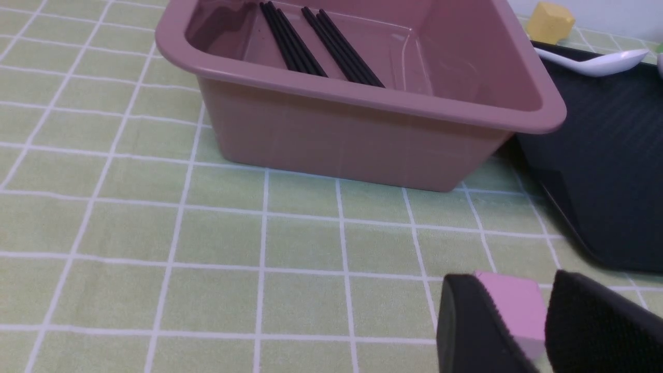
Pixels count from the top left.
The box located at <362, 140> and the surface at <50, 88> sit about 0.231 meters from each other.
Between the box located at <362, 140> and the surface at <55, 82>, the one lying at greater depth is the surface at <55, 82>.
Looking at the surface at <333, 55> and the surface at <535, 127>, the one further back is the surface at <333, 55>.
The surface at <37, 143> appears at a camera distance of 0.302 meters.
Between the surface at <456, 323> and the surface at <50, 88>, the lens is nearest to the surface at <456, 323>.
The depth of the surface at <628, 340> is 0.090 meters.
